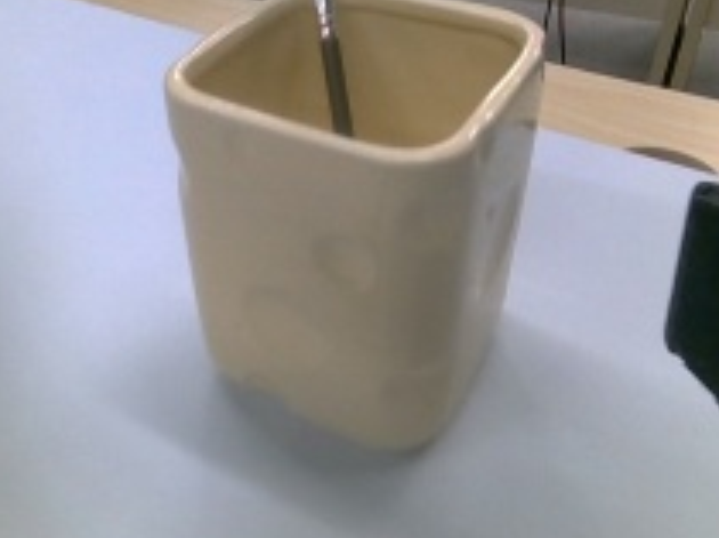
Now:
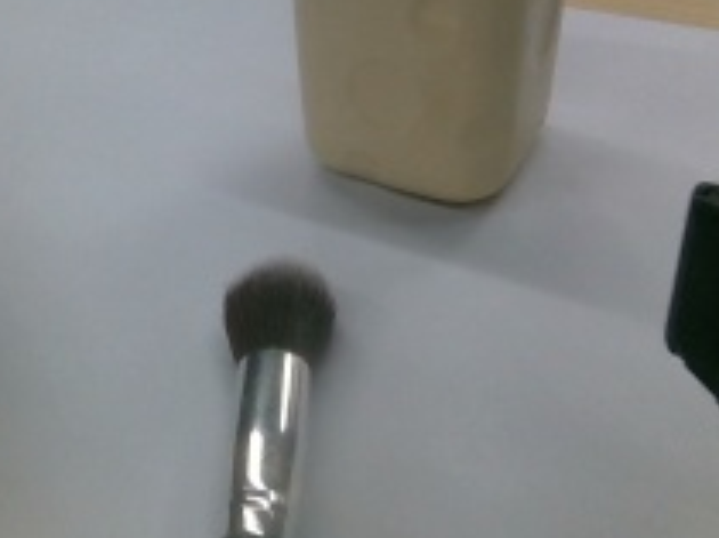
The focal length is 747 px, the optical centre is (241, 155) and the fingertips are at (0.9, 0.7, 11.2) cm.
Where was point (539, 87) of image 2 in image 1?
[485, 312]
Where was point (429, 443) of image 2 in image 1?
out of view
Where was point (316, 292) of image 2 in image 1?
out of view
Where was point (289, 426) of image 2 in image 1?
out of view
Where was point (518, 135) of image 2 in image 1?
[458, 374]
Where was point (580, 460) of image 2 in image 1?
out of view
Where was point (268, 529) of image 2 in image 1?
out of view
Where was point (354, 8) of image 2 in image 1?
[249, 230]
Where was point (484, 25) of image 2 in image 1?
[411, 278]
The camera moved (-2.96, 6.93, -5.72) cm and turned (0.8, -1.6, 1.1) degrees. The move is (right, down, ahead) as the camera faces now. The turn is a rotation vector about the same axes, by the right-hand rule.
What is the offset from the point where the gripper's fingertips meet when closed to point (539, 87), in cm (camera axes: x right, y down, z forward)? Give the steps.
In image 1: (485, 312)
Lens distortion: small
With the camera's turn undone = (485, 312) rotated by (-0.8, 1.6, -1.1) degrees = (512, 320)
Disparity in y = 320 − 87 = 233 px
Pixels from centre = 320 − 155 = 165 px
Depth = (focal length × move down − pixels from centre × move ahead) ÷ disparity = (747 × 6.93 − 165 × (-5.72)) ÷ 233 = (5176.71 − (-943.8)) ÷ 233 = 6120.51 ÷ 233 = 26.3 cm
Right of the camera = (x − centre x) × depth ÷ focal length = (539 − 241) × 26.3 ÷ 747 = 10.5 cm
Down from the camera = (y − centre y) × depth ÷ focal length = (87 − 155) × 26.3 ÷ 747 = -2.4 cm
Offset = (right, down, depth) − fingertips = (10.5, -2.4, 26.3) − (0.9, 0.7, 11.2) = (9.6, -3.1, 15.1) cm
Between the fingers? no
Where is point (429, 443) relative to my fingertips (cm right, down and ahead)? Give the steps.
In image 1: out of view, so can't triangulate
Estimated depth ≈ 19.6 cm
Right of the camera = (x − centre x) × depth ÷ focal length = (429 − 241) × 19.6 ÷ 747 = 4.9 cm
Down from the camera = (y − centre y) × depth ÷ focal length = (443 − 155) × 19.6 ÷ 747 = 7.6 cm
Offset = (right, down, depth) − fingertips = (4.9, 7.6, 19.6) − (0.9, 0.7, 11.2) = (4.0, 6.9, 8.4) cm
Between the fingers? no
